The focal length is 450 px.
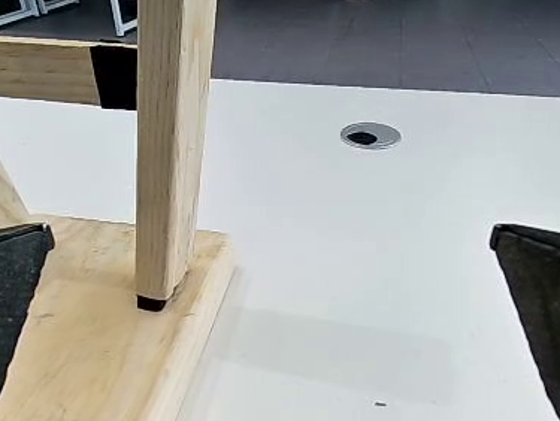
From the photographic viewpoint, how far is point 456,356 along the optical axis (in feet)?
0.78

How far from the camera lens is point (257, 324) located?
0.26 m

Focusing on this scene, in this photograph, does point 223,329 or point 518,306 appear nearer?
point 518,306

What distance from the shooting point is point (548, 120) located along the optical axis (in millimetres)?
464

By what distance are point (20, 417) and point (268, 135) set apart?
0.33 meters

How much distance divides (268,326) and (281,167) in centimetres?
18.0

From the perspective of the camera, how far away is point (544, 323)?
0.259 ft

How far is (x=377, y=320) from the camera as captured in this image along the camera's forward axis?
258mm

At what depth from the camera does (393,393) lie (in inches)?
8.64

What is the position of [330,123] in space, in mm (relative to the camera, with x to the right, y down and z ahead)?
(53, -91, 473)

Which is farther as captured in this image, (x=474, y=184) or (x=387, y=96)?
(x=387, y=96)

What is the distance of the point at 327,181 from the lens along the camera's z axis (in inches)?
15.07

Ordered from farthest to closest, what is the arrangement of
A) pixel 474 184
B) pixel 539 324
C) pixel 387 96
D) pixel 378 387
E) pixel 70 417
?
1. pixel 387 96
2. pixel 474 184
3. pixel 378 387
4. pixel 70 417
5. pixel 539 324

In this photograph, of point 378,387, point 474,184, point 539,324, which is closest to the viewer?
point 539,324

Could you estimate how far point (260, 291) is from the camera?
0.28 m

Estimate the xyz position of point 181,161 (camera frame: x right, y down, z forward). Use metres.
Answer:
(-0.043, -0.021, 0.196)

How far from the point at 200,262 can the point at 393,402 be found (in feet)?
0.41

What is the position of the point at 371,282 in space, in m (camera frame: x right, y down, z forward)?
(0.057, 0.045, 0.284)

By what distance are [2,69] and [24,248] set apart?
0.14 metres

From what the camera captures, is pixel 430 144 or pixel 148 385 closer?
pixel 148 385

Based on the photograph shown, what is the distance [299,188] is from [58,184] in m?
0.21

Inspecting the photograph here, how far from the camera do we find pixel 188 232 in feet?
0.76
